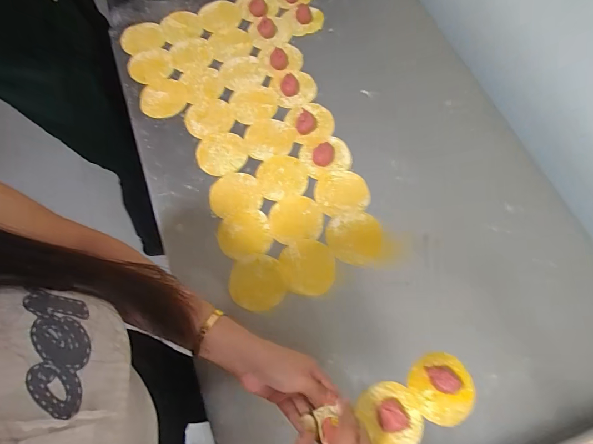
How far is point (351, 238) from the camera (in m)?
0.548
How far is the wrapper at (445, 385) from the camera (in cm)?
46.8
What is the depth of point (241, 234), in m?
0.557
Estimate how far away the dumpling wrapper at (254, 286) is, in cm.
53.1
